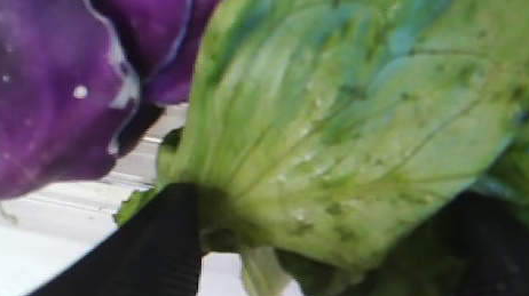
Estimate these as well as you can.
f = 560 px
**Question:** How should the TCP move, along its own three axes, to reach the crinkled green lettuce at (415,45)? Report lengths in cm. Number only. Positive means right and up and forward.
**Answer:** 1.5, 4.5, -1.0

